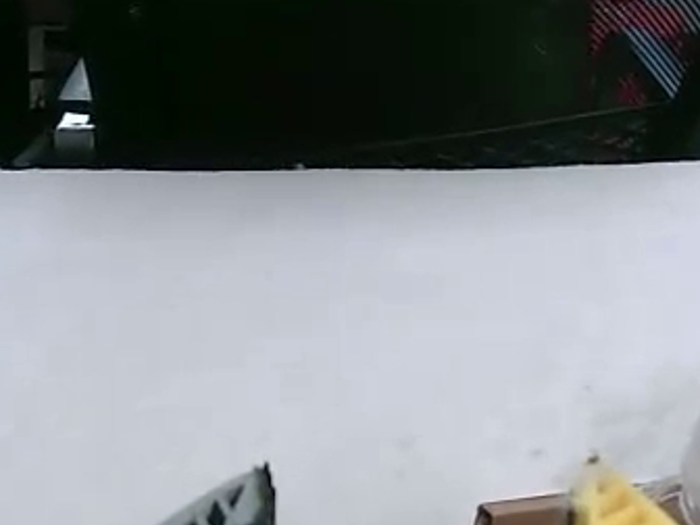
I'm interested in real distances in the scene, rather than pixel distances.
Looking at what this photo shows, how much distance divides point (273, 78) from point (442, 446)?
0.345 meters

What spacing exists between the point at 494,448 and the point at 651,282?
0.122m

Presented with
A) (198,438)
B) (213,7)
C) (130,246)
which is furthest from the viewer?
(213,7)

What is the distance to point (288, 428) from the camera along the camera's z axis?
31.6cm

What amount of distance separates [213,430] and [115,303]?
0.254 ft

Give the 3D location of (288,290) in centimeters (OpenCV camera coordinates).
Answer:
(-2.5, 1.1, 37.3)

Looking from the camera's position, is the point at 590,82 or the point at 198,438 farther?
the point at 590,82

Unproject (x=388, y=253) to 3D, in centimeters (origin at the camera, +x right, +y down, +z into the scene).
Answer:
(1.6, -0.4, 39.6)

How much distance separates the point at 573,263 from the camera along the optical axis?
0.399 metres

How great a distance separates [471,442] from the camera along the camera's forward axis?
315mm

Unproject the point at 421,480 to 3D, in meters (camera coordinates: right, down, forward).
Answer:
(0.023, 0.071, 0.301)

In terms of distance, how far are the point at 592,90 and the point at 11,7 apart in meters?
1.508

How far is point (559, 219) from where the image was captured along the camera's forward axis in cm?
42.3

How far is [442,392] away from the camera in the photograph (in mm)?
333

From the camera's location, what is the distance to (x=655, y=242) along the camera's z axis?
41.4cm

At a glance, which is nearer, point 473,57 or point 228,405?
point 228,405

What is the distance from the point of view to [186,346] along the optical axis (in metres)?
0.345

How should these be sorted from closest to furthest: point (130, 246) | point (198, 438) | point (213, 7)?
point (198, 438) < point (130, 246) < point (213, 7)

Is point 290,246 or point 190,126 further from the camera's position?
point 190,126

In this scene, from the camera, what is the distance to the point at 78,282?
371 mm

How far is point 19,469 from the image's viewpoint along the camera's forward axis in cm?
29.6

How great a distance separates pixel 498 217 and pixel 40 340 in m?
0.203
